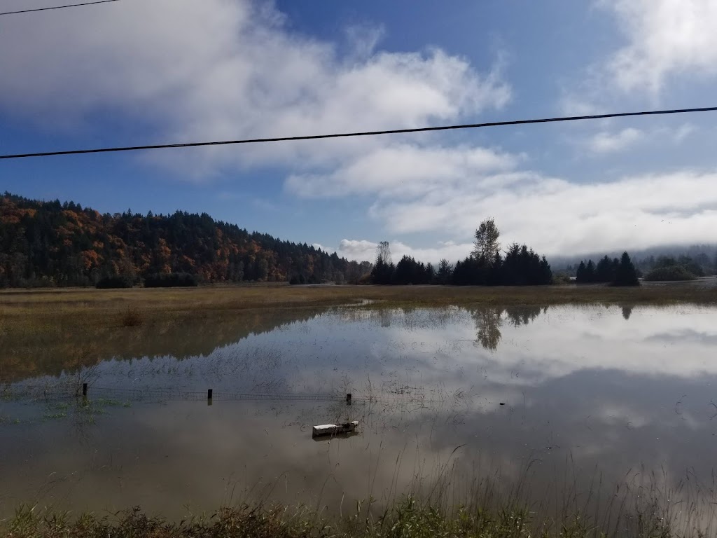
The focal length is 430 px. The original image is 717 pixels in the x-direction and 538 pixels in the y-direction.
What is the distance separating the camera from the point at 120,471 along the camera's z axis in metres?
8.09

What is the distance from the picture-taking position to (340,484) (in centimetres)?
752

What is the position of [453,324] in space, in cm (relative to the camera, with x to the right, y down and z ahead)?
(664, 390, 3009)

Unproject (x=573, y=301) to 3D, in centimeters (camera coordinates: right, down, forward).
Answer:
(2421, 366, 4834)

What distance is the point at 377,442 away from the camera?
9367 mm

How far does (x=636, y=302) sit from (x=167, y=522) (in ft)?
165

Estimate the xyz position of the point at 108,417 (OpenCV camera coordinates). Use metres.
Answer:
(-6.54, 3.88, 11.23)

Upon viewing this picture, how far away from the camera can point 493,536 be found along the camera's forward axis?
5281mm

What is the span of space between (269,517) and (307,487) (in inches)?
76.9

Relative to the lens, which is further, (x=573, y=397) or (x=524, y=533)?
(x=573, y=397)

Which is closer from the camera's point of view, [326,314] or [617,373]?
[617,373]

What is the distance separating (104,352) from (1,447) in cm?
1240

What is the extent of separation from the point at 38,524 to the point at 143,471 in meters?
2.43

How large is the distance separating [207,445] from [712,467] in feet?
32.6

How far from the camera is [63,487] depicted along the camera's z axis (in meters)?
7.38

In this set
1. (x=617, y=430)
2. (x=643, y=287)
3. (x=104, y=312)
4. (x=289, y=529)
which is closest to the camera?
(x=289, y=529)

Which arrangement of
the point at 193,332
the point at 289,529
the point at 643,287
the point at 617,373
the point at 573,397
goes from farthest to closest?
1. the point at 643,287
2. the point at 193,332
3. the point at 617,373
4. the point at 573,397
5. the point at 289,529

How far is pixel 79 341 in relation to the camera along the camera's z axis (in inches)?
920

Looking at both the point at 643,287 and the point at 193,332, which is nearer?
the point at 193,332

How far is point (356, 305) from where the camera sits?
50.0m

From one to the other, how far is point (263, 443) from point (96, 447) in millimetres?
3538

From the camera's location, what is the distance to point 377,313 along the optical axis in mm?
39469

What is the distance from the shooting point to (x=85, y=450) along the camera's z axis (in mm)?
9109
